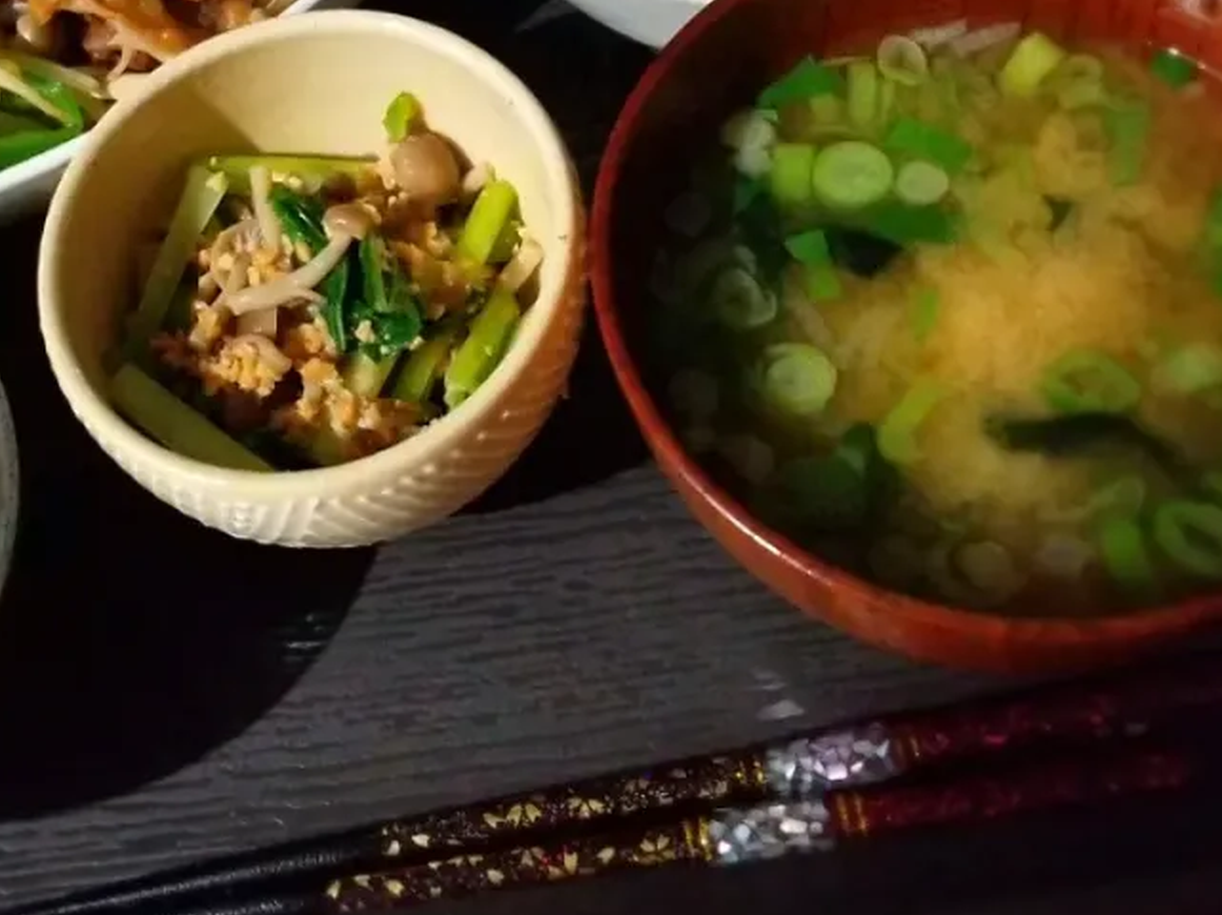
- how wide the cream colored small bowl located at <313, 119> is?
- 3.6 inches.
- Report the depth value at the decorative chopstick located at <689, 788>.
- 16.5 inches.
